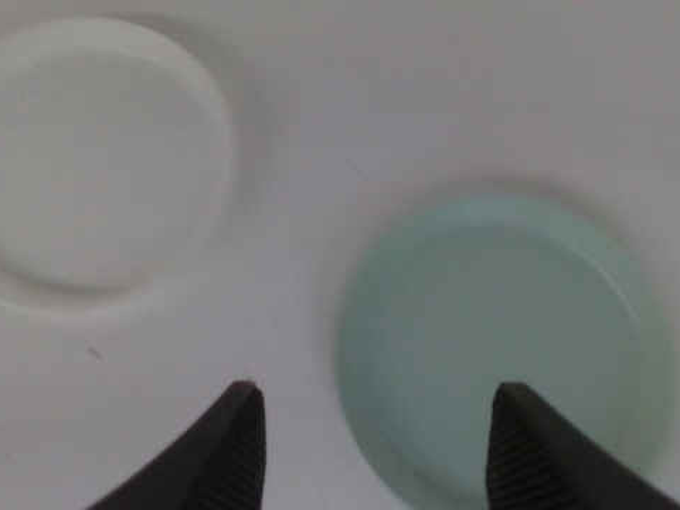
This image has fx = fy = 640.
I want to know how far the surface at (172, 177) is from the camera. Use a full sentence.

From the lens, the surface at (172, 177) is about 40.0 centimetres away.

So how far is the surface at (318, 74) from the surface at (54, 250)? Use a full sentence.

The vector from the surface at (318, 74) to the surface at (54, 250) has a length of 20.0 centimetres.

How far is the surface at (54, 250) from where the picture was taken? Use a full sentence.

The z-distance from the camera to the surface at (54, 250) is 38.3 centimetres.

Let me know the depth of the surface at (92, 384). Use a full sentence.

The depth of the surface at (92, 384) is 35.7 centimetres.

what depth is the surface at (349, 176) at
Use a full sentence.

In camera coordinates, the surface at (349, 176) has a depth of 40.1 centimetres.

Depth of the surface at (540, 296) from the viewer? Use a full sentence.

The depth at the surface at (540, 296) is 37.3 centimetres.

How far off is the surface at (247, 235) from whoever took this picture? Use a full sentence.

The surface at (247, 235) is at a depth of 38.7 centimetres.

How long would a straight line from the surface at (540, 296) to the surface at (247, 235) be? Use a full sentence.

From the surface at (540, 296) to the surface at (247, 235) it is 17.7 centimetres.

